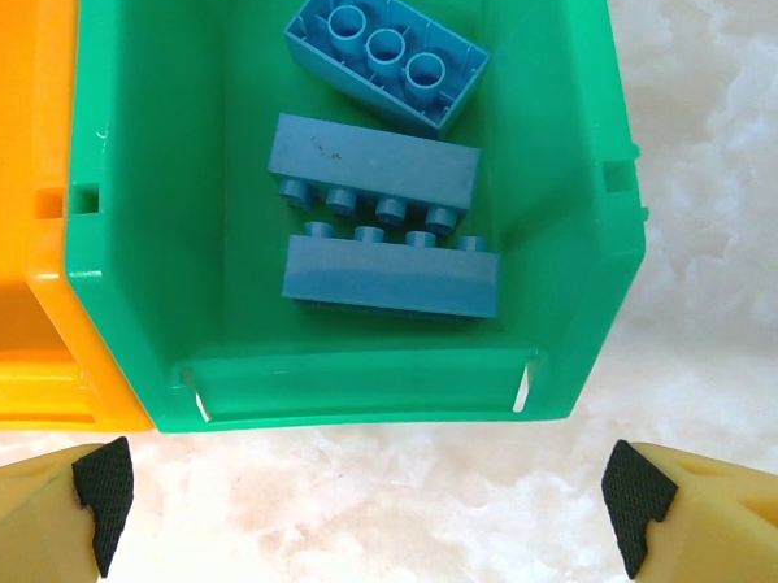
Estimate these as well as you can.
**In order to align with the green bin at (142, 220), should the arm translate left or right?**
left

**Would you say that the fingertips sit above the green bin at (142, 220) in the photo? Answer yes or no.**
no

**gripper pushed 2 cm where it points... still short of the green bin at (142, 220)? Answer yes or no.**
yes

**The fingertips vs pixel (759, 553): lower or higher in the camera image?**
higher

